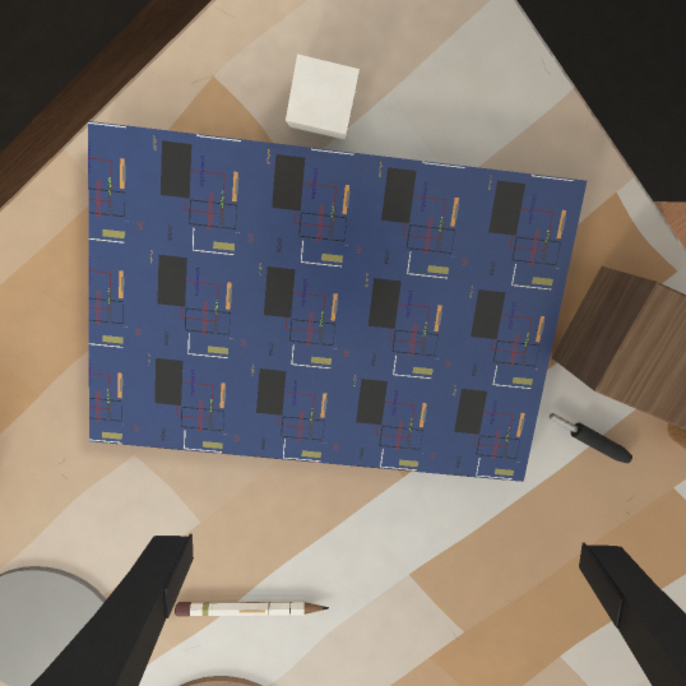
1. What is the depth value of pixel x=128, y=145, in cm?
27 cm
2. distance camera the cube located at x=321, y=97
Report lengths in cm.
25 cm
3. Give me the range from the camera to the book located at x=320, y=302. Report lengths in cm.
29 cm
